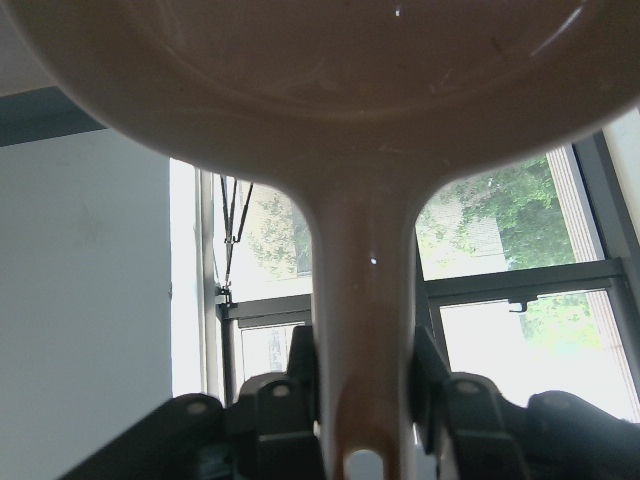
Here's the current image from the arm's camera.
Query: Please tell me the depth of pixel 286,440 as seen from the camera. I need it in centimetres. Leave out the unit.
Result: 8.7
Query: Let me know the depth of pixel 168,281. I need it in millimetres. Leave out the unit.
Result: 1105
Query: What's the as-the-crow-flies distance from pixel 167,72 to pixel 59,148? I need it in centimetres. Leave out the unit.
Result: 128.3
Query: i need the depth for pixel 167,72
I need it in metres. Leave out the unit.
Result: 0.149
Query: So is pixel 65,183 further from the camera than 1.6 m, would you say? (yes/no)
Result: no
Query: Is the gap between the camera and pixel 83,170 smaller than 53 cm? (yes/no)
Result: no
